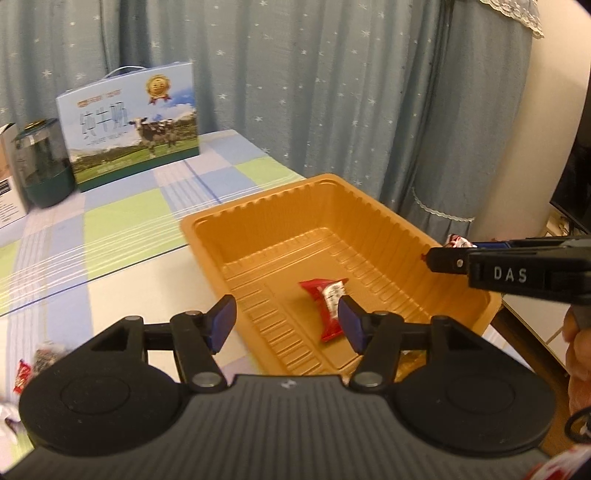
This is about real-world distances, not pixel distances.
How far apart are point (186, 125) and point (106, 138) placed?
0.17 m

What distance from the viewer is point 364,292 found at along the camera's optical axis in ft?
0.96

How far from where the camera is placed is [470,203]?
1.07 metres

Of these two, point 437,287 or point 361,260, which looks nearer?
point 437,287

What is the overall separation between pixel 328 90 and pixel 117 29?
0.76 metres

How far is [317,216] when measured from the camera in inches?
14.48

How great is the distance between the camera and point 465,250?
15.5 cm

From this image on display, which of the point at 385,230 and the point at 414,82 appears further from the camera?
the point at 414,82

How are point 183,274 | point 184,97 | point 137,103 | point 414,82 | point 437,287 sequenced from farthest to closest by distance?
1. point 414,82
2. point 184,97
3. point 137,103
4. point 183,274
5. point 437,287

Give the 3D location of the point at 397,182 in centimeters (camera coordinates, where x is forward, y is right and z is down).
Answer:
(132.0, 56.2, -26.2)

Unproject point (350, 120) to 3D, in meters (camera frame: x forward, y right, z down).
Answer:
(1.022, 0.250, -0.453)

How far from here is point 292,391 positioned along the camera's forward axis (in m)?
0.06

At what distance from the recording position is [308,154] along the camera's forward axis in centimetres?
108.5

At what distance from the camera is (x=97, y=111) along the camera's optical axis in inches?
14.85

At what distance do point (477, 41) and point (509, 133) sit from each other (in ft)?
1.43

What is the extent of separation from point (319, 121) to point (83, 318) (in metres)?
1.00

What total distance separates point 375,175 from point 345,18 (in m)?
0.67

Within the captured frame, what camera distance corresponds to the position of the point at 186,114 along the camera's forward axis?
0.49 m

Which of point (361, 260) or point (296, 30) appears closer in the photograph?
point (361, 260)

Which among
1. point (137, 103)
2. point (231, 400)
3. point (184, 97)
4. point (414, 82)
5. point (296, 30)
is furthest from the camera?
point (414, 82)

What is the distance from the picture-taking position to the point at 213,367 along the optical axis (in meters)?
0.07

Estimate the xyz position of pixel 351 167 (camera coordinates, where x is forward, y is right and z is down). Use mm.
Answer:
(1140, 270, -286)

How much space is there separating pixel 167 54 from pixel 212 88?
0.17 metres
